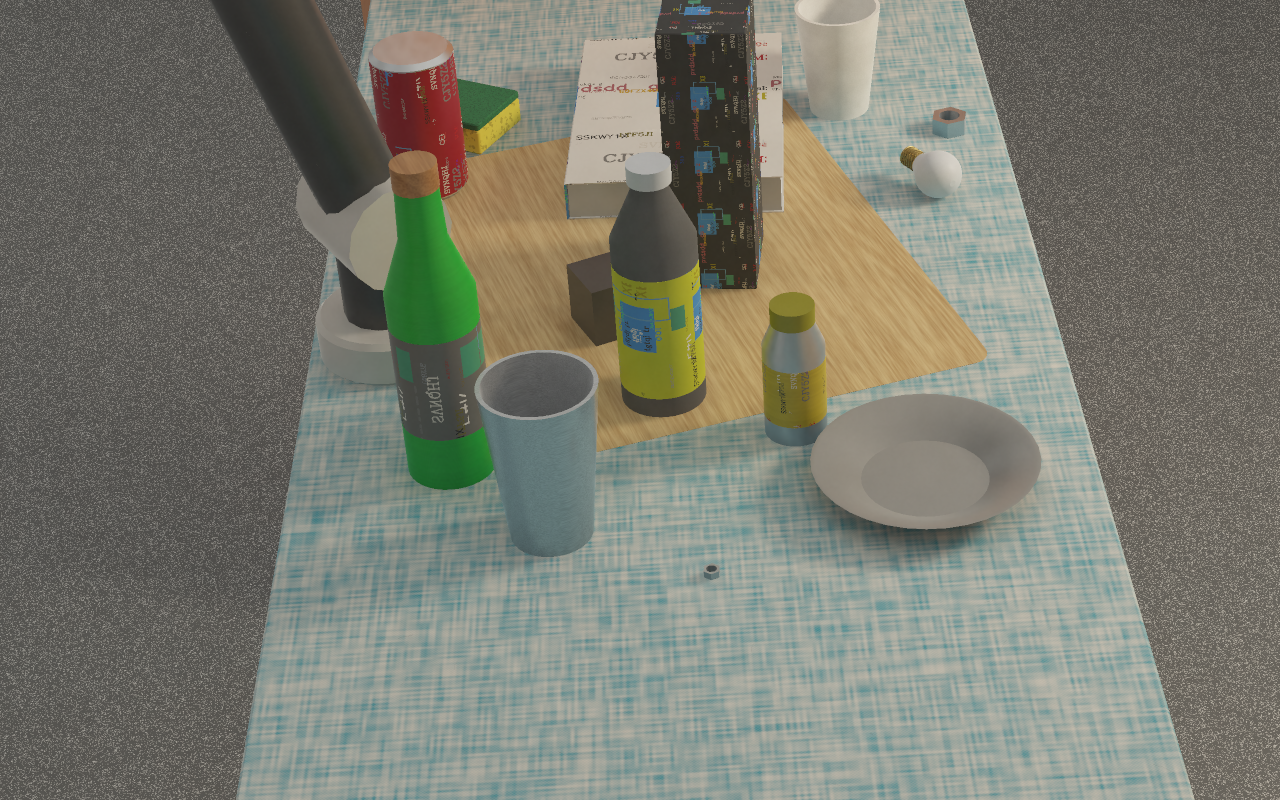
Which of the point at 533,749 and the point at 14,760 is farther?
the point at 14,760

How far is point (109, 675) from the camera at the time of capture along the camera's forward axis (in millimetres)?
2702

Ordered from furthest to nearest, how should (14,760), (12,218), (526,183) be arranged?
(12,218) → (14,760) → (526,183)

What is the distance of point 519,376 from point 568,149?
0.49 m

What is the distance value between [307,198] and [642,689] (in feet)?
1.52

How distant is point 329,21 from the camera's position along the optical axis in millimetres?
4026

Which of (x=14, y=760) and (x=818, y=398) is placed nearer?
(x=818, y=398)

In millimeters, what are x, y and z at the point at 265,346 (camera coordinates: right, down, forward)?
(-490, -70, 3231)

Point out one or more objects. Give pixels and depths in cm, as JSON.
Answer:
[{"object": "nut", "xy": [949, 122], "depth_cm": 197.9}, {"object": "bulb", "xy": [933, 171], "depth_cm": 188.5}]

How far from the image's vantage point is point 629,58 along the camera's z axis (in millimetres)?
2068

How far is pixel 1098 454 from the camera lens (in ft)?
9.57

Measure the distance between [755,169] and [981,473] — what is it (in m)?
0.32

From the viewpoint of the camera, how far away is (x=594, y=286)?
1.75 metres

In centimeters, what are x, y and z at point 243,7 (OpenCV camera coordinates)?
(-25.1, -24.9, 156.4)

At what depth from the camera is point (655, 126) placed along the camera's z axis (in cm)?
196.7

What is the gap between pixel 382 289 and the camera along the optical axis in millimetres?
1700

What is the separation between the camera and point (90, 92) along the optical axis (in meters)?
3.87

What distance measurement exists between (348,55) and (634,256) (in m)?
2.39
